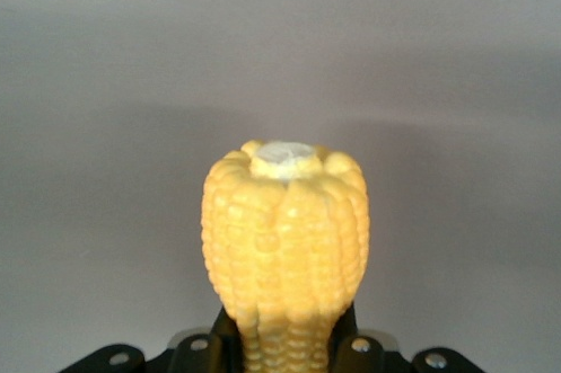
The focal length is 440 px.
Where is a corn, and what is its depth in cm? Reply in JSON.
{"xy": [286, 216], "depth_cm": 10.6}
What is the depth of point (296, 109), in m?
0.23
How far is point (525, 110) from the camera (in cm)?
22.1
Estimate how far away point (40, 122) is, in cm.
23.5
